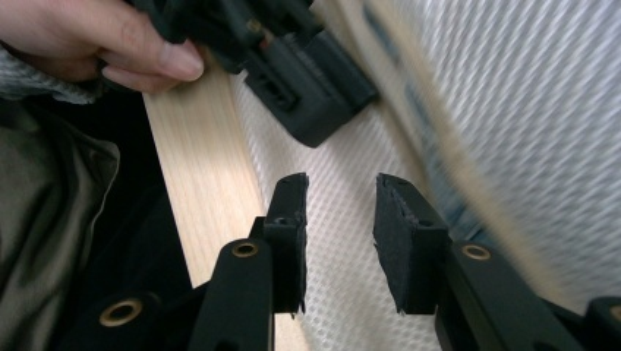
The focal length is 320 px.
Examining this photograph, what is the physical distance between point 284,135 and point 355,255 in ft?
0.25

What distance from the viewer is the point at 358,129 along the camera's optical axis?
16.9 centimetres

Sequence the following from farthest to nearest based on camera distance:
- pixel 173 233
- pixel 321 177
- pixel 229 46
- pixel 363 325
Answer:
1. pixel 173 233
2. pixel 321 177
3. pixel 363 325
4. pixel 229 46

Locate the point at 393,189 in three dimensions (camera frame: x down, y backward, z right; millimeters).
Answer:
(4, -90, 24)

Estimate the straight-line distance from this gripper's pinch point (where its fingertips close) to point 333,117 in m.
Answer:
0.03

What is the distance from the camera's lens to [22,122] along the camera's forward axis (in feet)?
0.97

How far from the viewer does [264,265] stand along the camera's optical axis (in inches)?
2.52

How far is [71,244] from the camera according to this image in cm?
26.8

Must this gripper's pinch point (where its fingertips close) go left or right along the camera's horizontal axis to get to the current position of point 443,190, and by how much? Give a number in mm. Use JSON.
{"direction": "right", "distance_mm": 52}

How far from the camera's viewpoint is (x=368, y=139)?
166mm

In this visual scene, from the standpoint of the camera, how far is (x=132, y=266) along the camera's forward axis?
268 millimetres

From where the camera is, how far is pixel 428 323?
0.437ft

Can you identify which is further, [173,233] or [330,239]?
[173,233]

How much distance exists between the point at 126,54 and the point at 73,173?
21.6cm

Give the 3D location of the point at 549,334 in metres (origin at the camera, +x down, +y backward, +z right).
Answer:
(0.023, -0.046, 0.035)

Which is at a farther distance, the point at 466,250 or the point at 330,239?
the point at 330,239

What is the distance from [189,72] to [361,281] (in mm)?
126

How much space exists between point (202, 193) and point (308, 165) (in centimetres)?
6.2

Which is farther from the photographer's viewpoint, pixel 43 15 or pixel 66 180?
pixel 66 180

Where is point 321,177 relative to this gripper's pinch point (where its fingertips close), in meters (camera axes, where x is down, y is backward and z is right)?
(-0.005, -0.053, -0.003)

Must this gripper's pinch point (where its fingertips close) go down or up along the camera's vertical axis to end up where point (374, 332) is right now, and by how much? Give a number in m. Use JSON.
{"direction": "down", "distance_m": 0.062}

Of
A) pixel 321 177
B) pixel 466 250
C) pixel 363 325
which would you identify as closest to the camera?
pixel 466 250

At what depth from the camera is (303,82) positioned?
11.6cm

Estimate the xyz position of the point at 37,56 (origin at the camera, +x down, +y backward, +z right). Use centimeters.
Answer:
(-6.2, -16.4, -14.1)

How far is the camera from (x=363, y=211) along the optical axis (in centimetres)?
15.6

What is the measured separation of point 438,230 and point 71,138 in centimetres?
37.1

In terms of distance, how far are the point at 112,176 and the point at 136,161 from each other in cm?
2.7
